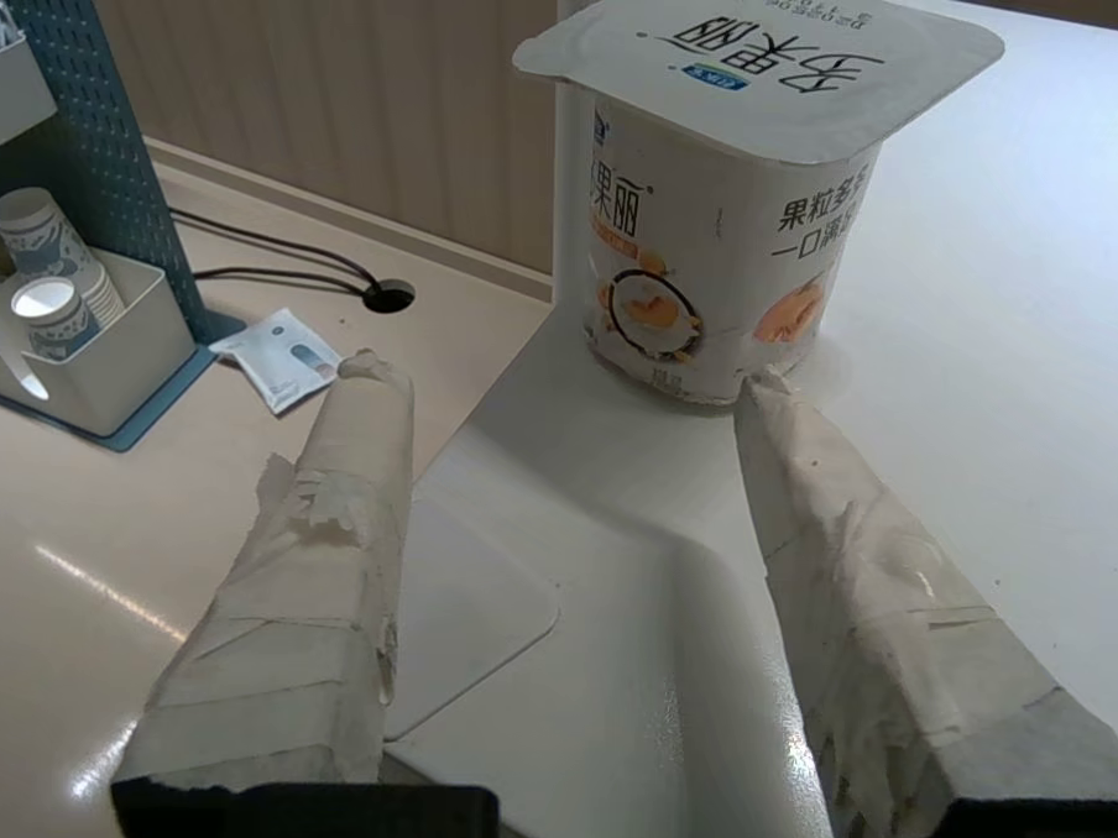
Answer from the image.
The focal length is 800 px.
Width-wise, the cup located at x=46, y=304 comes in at 5cm.
